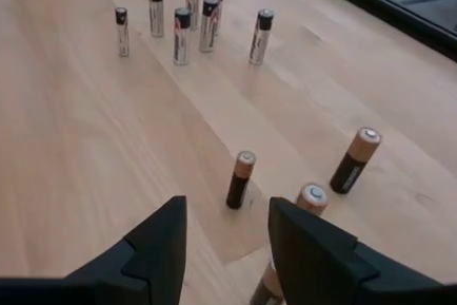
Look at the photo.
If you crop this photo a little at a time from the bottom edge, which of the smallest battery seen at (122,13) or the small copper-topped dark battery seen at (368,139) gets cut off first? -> the small copper-topped dark battery
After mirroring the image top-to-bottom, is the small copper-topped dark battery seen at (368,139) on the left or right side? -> right
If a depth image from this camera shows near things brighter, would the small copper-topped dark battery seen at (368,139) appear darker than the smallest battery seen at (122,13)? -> no
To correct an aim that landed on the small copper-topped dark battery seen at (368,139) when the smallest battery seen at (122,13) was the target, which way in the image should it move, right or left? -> left
